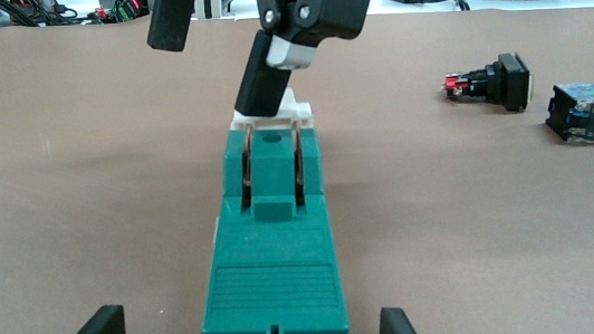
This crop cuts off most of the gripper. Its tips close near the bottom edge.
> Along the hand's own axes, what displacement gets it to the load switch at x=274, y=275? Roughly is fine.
Looks like 1 centimetre right, 3 centimetres up and 2 centimetres back.
